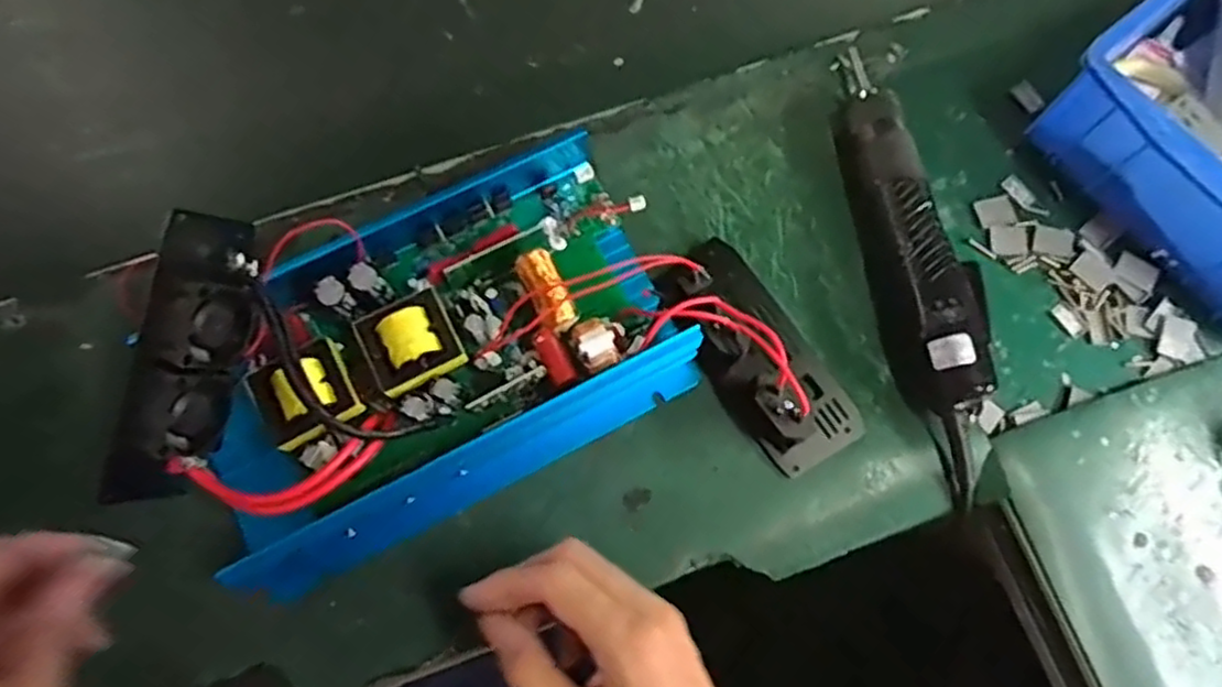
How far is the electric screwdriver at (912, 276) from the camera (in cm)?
44.3
